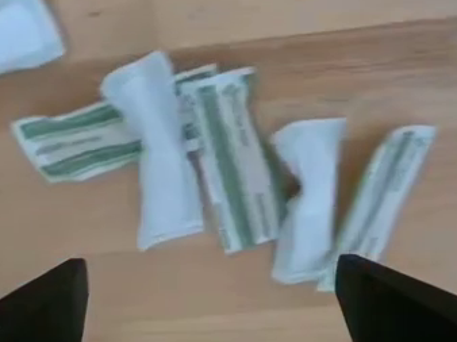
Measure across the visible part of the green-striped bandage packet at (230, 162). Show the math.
Actual size ≈ 2.7 cm
Endpoints: (202, 170), (263, 153)
Size in the image = sqrt((263 - 202)^2 + (170 - 153)^2) = 63 px
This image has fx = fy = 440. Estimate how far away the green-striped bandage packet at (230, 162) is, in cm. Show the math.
Distance from the camera = focal length * actual size / size in the image = 440 * 2.7 / 63 = 18.9 cm
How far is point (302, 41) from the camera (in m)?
0.170
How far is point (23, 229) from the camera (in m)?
0.213
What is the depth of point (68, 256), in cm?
21.9
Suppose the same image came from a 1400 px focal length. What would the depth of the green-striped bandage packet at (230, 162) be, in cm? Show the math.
Distance from the camera = focal length * actual size / size in the image = 1400 * 2.7 / 63 = 60.0 cm
